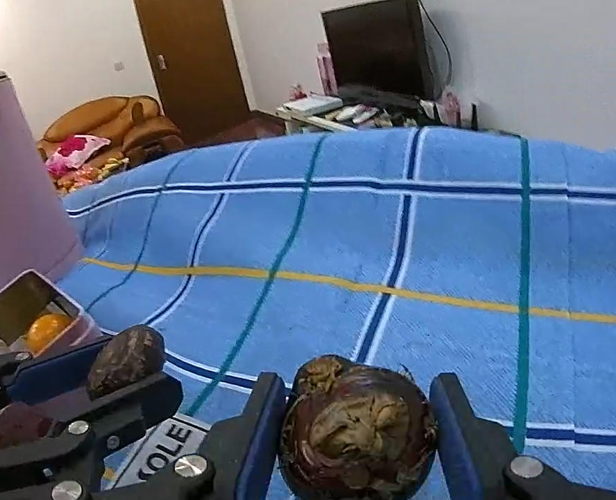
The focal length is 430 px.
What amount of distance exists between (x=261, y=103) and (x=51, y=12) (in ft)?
7.986

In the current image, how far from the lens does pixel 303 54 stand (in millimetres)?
2762

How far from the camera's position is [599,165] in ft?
0.713

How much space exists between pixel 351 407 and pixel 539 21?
4.712 ft

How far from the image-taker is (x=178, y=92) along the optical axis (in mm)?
4007

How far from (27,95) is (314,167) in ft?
14.420

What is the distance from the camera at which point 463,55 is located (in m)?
1.468

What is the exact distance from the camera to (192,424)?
196 millimetres

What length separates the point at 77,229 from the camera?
0.469 m

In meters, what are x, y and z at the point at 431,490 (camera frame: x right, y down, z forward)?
(0.044, 0.090, 0.137)

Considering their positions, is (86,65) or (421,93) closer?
(421,93)

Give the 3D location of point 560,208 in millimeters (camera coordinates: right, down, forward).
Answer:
(148, -26, 221)

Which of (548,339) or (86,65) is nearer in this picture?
(548,339)

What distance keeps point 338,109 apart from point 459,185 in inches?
77.64

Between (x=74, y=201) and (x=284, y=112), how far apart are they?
78.81 inches

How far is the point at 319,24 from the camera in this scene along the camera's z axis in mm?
2390

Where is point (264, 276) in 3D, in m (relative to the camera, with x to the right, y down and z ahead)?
(-0.029, 0.017, 0.282)

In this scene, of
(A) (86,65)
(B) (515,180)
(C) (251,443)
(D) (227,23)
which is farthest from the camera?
(D) (227,23)

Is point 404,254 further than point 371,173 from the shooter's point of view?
No

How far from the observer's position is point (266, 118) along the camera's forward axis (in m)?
4.081

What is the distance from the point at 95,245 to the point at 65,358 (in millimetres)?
306

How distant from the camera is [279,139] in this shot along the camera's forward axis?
14.21 inches

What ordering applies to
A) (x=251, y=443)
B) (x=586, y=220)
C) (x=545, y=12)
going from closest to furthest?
(x=251, y=443) < (x=586, y=220) < (x=545, y=12)
